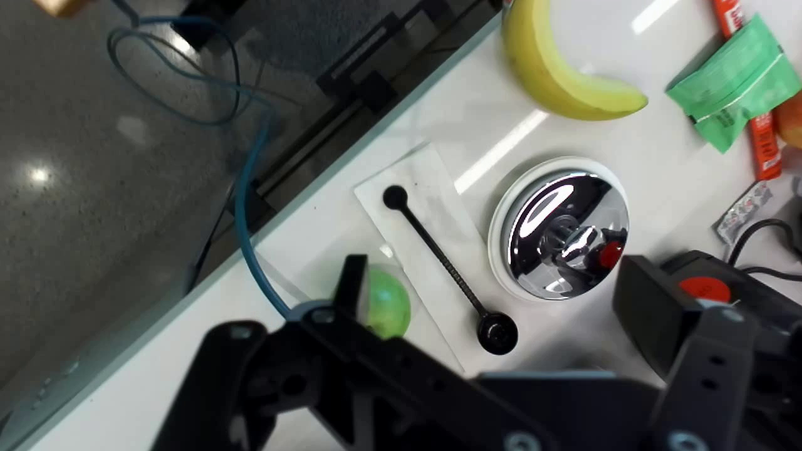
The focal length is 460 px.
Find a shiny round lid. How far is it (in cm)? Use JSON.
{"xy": [566, 220], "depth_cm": 42.3}
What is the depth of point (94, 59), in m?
1.051
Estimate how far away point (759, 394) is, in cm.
11.3
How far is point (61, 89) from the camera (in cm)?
105.8
